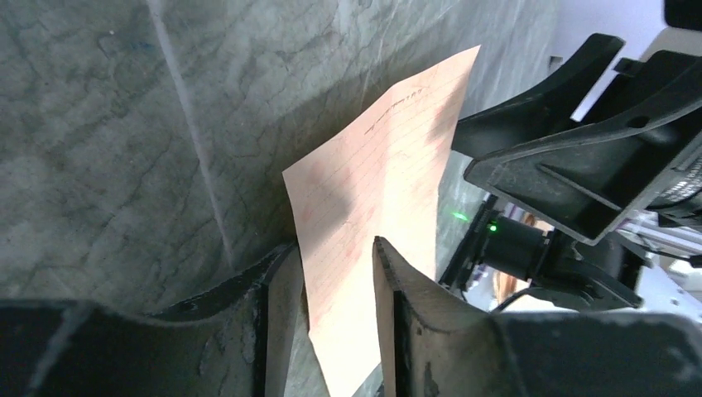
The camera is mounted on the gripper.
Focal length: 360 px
**Need to know how much deeper point 579,74 is than point 302,305.
(1) 7.0 cm
(2) 4.6 cm**
2

**Say whether point 642,97 is located less than 30 cm from the camera that shot this.
(1) Yes
(2) No**
1

**Camera-to-point 40,87 range?
(1) 3.8 cm
(2) 23.2 cm
(3) 12.7 cm
(4) 7.0 cm**
4

